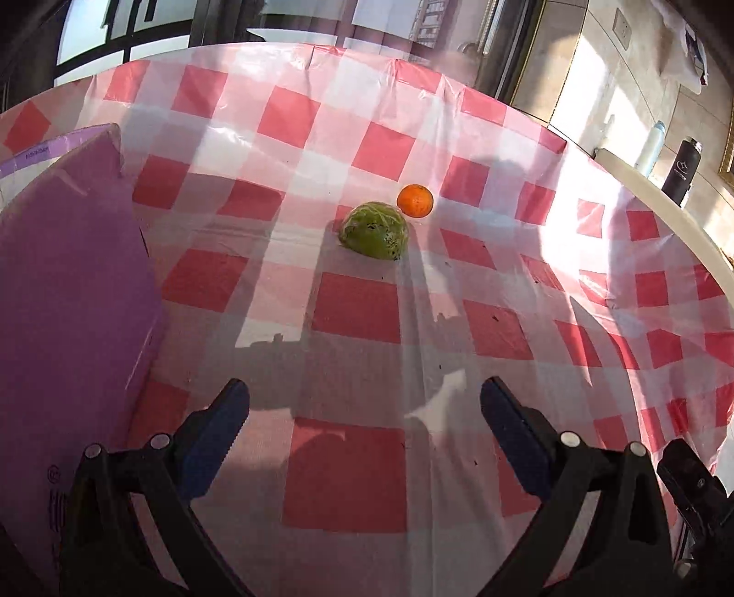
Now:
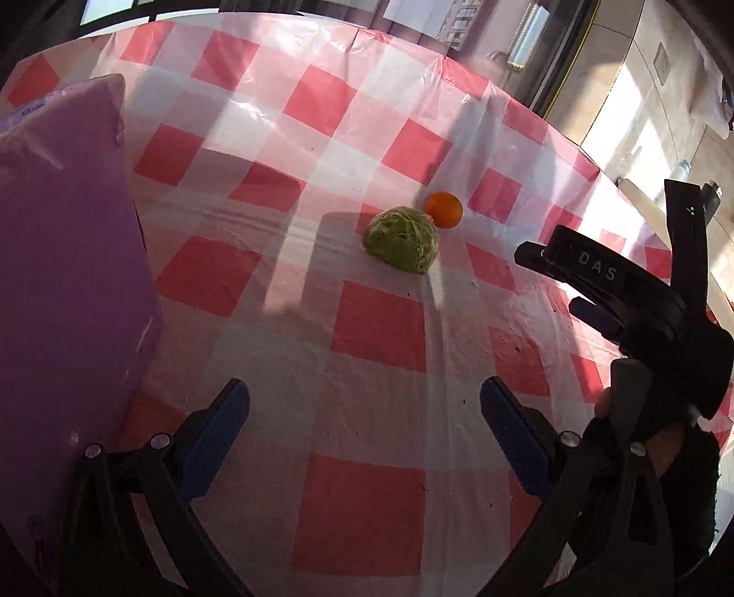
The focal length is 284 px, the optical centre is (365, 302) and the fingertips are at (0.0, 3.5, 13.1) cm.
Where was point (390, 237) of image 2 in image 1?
[360, 230]
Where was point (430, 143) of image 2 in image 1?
[394, 140]
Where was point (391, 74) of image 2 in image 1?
[348, 83]
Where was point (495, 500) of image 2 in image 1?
[480, 458]
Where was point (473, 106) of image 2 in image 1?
[430, 101]
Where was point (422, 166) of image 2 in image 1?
[390, 163]
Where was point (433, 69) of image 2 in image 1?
[387, 72]
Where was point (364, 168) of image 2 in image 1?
[337, 172]
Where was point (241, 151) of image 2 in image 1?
[224, 171]
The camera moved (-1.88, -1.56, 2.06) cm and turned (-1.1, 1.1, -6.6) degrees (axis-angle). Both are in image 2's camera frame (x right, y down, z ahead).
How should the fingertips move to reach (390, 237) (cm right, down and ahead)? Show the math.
In image 1: (360, 230)
Lens distortion: small
Corrected for the turn = (360, 230) rotated by (1.1, -1.1, 6.6) degrees = (363, 224)
Parallax in x = 363 - 390 = -27 px
Pixels from centre = 363 - 365 = -2 px
Depth = (focal length * move right - pixels from centre * move ahead) / parallax = (284 * (-1.88) - (-2) * 2.06) / (-27) = (-533.92 - (-4.12)) / (-27) = -529.8 / (-27) = 19.6 cm
Right of the camera = (x - centre x) * depth / focal length = (390 - 365) * 19.6 / 284 = 1.7 cm
Down from the camera = (y - centre y) * depth / focal length = (237 - 302) * 19.6 / 284 = -4.5 cm
From the fingertips = (right, down, depth) - fingertips = (1.7, -4.5, 19.6) - (0.0, 3.5, 13.1) = (1.7, -8.0, 6.5) cm
Between the fingers? no
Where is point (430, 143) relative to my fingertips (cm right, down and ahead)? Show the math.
In image 1: (394, 140)
Lens distortion: too large to triangulate
Depth by eye ~ 24.6 cm
Right of the camera ~ 6.4 cm
Down from the camera ~ -15.9 cm
From the fingertips = (right, down, depth) - fingertips = (6.4, -15.9, 24.6) - (0.0, 3.5, 13.1) = (6.4, -19.4, 11.5) cm
Between the fingers? no
